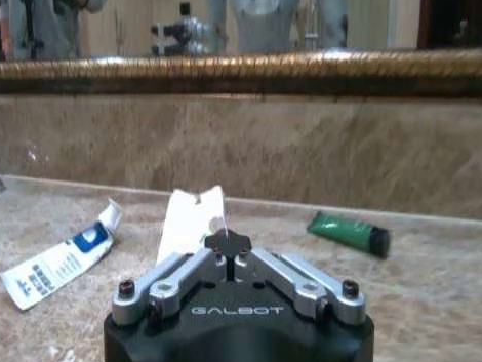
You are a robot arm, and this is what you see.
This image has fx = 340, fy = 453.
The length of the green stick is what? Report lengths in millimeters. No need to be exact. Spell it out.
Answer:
ninety-seven millimetres
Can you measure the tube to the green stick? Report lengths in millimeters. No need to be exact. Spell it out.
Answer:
three hundred forty-eight millimetres
